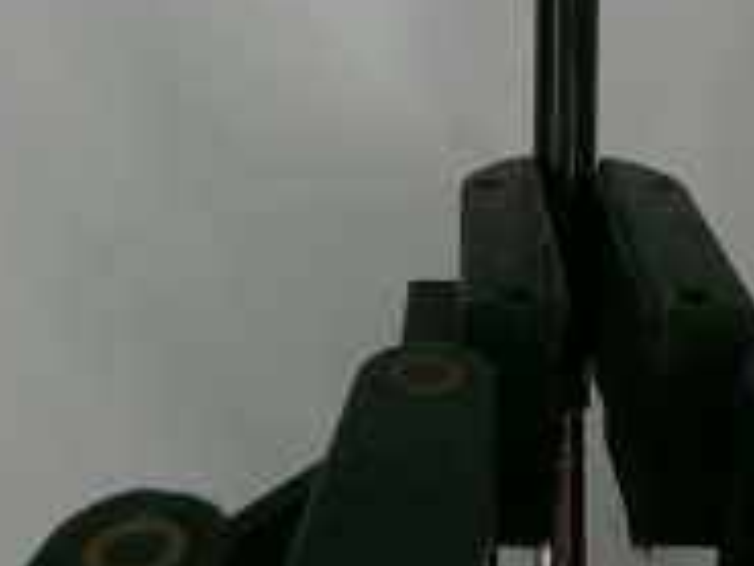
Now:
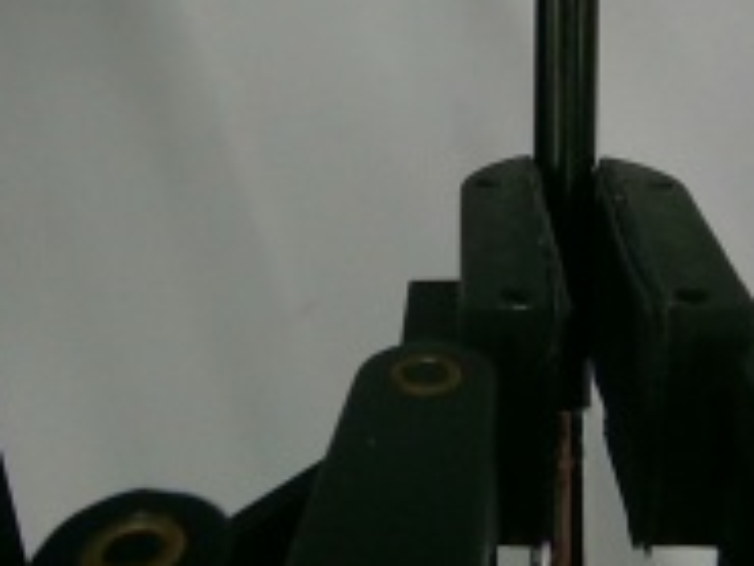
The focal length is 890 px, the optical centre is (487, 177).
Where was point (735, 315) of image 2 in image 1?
on the gripper
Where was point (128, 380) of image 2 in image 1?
out of view
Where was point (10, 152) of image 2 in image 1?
out of view
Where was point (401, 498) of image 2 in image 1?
on the gripper
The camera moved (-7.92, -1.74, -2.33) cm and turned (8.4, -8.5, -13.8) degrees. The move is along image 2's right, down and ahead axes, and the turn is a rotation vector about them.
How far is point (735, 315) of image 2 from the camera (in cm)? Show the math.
Match in image 1: it moves with the camera, so can't triangulate
Estimated depth ≈ 7.3 cm
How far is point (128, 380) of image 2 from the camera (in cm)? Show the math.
Match in image 1: out of view, so can't triangulate
Estimated depth ≈ 18.8 cm
